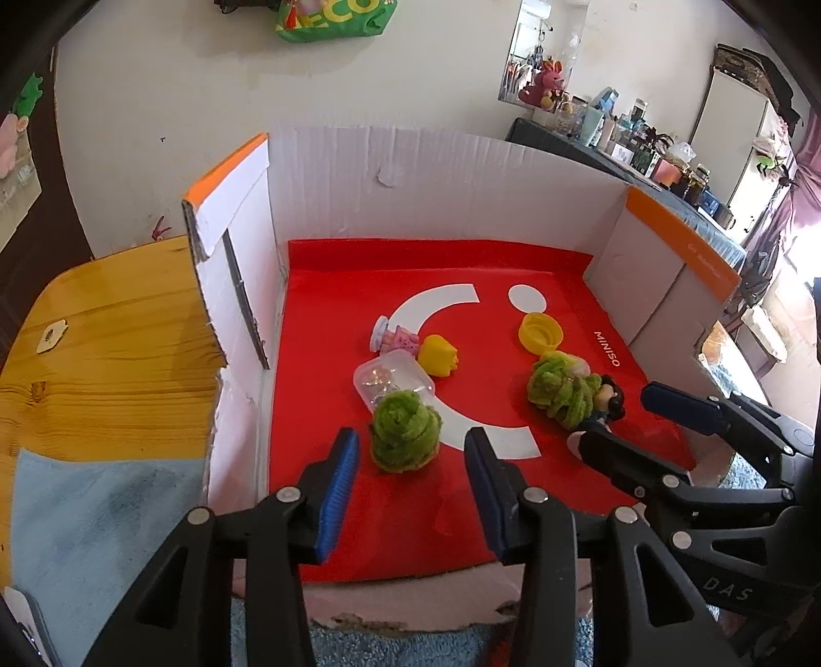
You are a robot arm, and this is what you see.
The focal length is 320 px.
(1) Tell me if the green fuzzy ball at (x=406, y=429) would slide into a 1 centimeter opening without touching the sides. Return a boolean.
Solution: False
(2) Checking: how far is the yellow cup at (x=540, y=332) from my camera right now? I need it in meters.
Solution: 0.200 meters.
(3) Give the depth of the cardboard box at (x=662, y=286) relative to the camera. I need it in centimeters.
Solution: 17.8 centimeters.
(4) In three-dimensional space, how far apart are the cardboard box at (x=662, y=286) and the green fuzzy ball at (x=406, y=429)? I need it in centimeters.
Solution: 21.7 centimeters.
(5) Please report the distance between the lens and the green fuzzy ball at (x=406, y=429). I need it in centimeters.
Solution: 12.0 centimeters.
